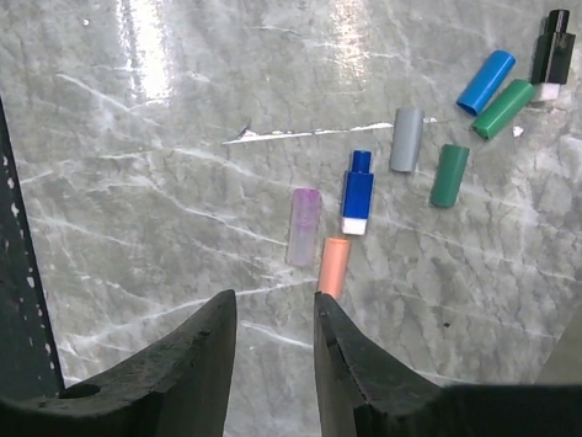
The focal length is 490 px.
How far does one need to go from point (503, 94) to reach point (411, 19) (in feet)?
0.189

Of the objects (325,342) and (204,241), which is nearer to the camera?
(325,342)

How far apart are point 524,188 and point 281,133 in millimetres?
130

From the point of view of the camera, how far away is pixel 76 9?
231 mm

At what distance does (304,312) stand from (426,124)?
0.381 feet

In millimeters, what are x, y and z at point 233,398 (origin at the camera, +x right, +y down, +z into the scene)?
(-33, 102, 269)

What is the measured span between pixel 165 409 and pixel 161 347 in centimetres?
2.6

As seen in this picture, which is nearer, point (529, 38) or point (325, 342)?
point (325, 342)

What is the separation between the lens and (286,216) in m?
0.252

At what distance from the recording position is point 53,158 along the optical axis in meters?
0.243

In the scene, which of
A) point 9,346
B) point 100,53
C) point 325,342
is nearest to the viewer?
point 325,342

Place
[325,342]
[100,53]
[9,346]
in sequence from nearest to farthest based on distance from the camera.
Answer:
[325,342] → [100,53] → [9,346]

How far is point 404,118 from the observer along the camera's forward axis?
0.237 meters

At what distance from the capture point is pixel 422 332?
266 millimetres

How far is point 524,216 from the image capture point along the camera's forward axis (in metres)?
0.256

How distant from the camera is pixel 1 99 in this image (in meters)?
0.237

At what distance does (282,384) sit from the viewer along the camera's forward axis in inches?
10.58

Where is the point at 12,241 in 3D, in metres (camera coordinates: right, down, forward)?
(-0.144, 0.012, 0.249)

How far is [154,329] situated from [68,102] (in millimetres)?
124

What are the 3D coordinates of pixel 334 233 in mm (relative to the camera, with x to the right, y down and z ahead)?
(23, 8, 254)

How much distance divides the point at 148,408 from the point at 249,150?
0.189m

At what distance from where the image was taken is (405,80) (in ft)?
0.793
